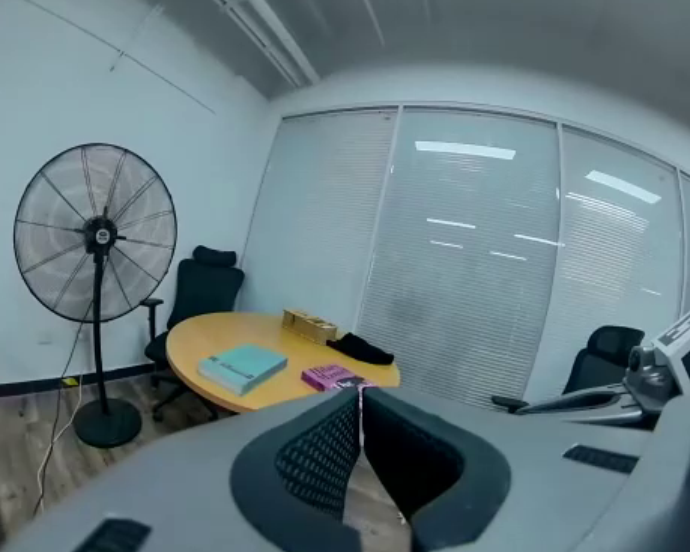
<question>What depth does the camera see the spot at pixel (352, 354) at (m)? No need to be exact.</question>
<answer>About 1.00m.</answer>
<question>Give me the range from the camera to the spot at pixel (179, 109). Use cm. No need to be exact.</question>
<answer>Roughly 118cm from the viewpoint.</answer>
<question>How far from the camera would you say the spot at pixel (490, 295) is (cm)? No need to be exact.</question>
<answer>The camera is 109cm from the spot at pixel (490, 295).</answer>
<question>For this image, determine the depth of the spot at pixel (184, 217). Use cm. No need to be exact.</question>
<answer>Somewhere near 145cm.</answer>
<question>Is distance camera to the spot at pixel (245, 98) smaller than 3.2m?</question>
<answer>Yep</answer>
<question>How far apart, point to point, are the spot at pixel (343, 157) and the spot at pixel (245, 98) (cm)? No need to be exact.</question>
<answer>Somewhere around 111cm.</answer>
